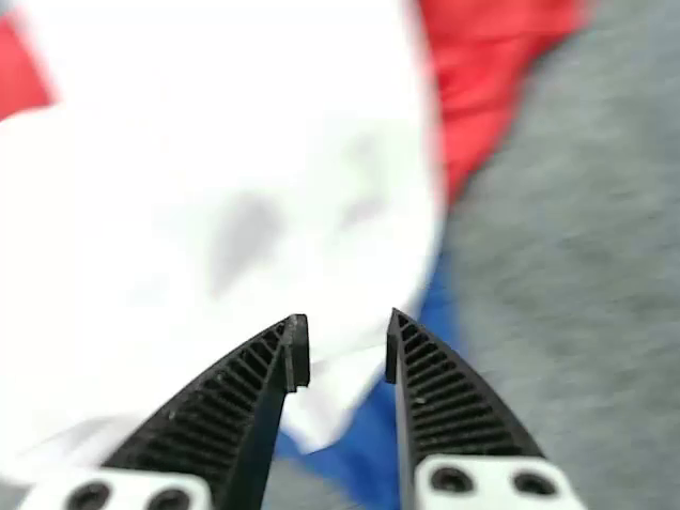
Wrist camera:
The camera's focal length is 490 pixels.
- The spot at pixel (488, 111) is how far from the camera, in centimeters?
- approx. 19.3 centimeters
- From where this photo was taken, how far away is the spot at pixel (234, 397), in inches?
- approx. 3.9 inches
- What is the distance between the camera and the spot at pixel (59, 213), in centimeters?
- approx. 20.9 centimeters
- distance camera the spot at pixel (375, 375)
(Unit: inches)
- approx. 8.3 inches
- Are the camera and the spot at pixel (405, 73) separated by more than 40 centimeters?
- no
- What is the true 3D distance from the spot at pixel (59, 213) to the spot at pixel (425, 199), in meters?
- approx. 0.156 meters
